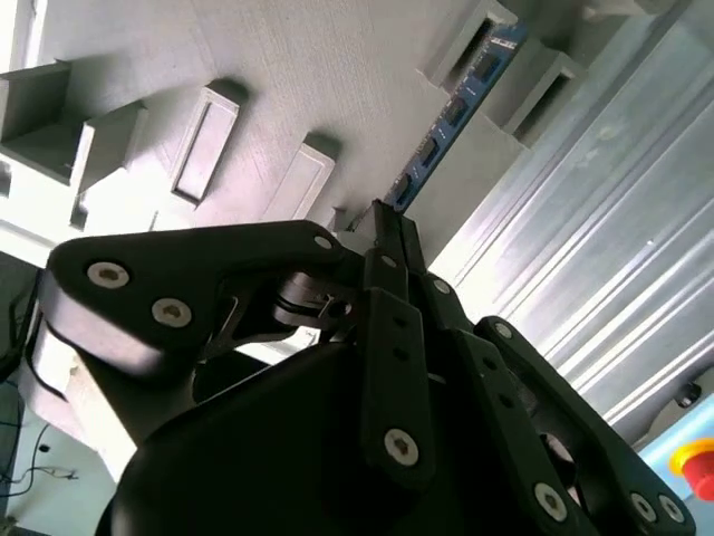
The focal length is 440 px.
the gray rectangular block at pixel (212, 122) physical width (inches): 0.7
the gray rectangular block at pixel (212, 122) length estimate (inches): 2.3
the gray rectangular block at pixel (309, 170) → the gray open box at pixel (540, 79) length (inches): 4.0
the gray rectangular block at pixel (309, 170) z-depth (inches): 7.9
